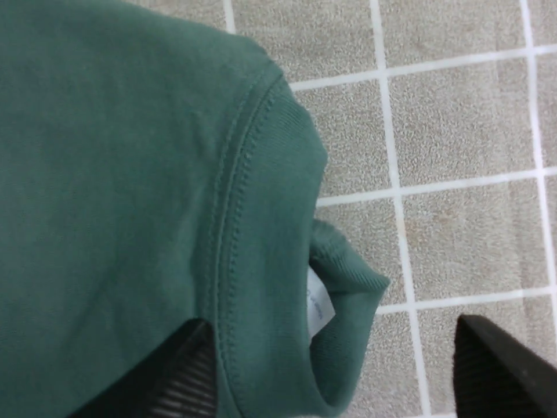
camera range to pixel (x=411, y=297)	0.219 m
estimated depth of pixel (x=67, y=332)	0.197 m
pixel (x=413, y=255) depth	0.218 m
depth of pixel (x=309, y=60)	0.218 m
pixel (x=172, y=385) ↔ pixel (x=467, y=370) distance	0.058 m
pixel (x=172, y=385) observed depth	0.091 m
